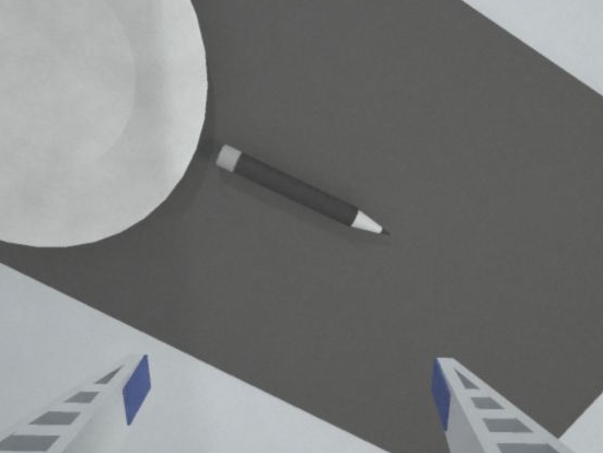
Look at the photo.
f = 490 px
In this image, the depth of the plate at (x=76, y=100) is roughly 13.4 in.
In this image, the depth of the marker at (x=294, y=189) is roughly 13.5 in.
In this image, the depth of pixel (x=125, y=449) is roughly 17.5 in.
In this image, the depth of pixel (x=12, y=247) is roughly 15.0 in.
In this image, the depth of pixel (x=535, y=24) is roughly 12.6 in.
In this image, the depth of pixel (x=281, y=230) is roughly 14.6 in.
